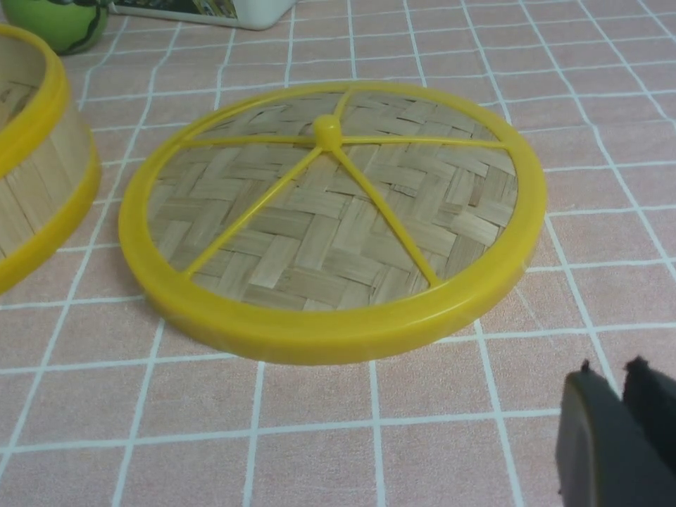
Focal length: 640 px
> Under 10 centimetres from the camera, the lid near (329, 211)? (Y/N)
N
